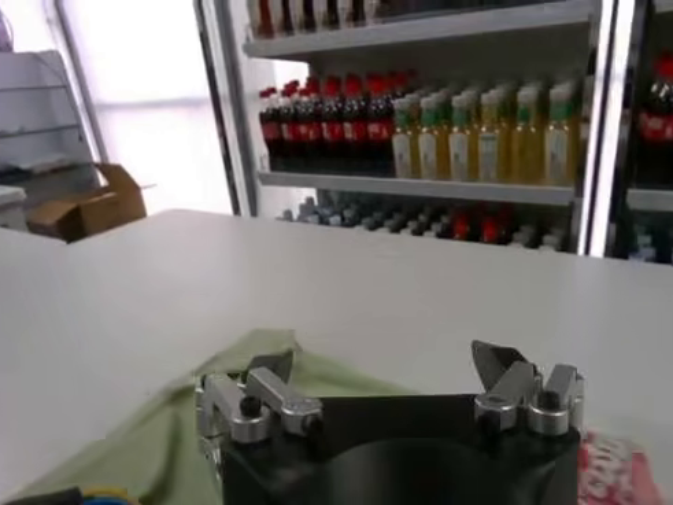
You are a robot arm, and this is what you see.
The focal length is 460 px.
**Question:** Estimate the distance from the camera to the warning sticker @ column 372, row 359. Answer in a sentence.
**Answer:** I can't see the warning sticker here.

**Question:** What depth would a depth sensor at the camera report for point column 384, row 165? Answer in a sentence.
**Answer:** The depth of point column 384, row 165 is 117.1 centimetres.

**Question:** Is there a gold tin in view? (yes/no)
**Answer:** no

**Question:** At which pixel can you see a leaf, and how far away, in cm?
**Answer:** I can't find the leaf in this picture.

**Question:** Depth of the green cloth @ column 170, row 426 from the viewer? Answer in a sentence.
**Answer:** The depth of the green cloth @ column 170, row 426 is 31.9 centimetres.

**Question:** Report the depth value at point column 513, row 298. Answer in a sentence.
**Answer:** From the viewpoint of this photo, point column 513, row 298 is 41.4 centimetres away.

